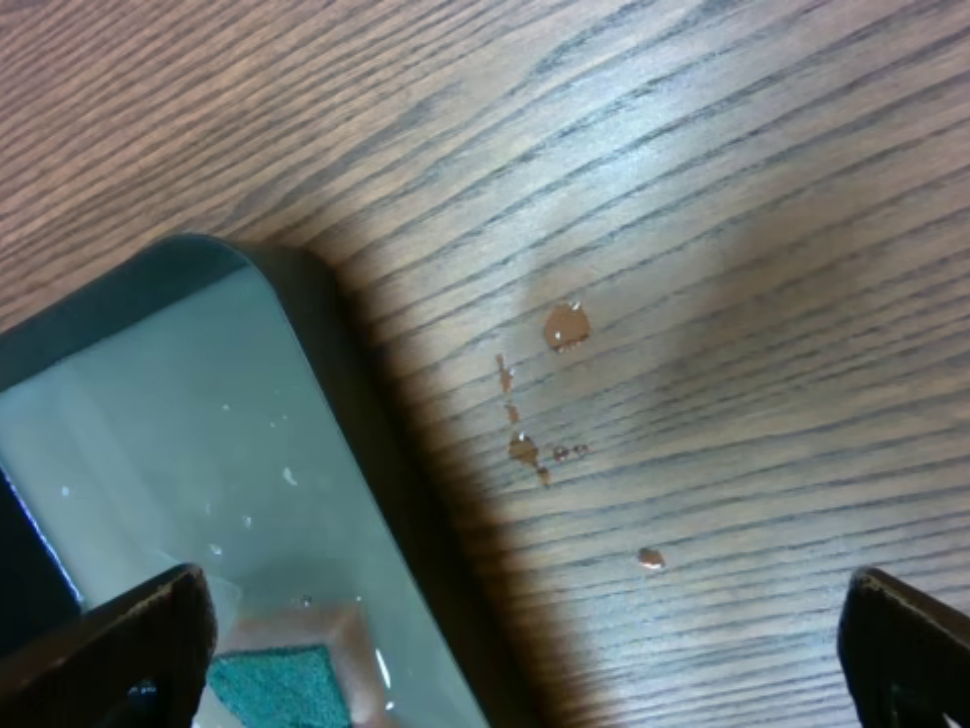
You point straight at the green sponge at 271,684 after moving 85 mm to the left and 119 mm down.
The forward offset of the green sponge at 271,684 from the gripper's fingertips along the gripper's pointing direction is 82 mm.
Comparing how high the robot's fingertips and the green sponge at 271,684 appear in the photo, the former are higher.
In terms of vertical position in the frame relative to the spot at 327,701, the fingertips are further up.
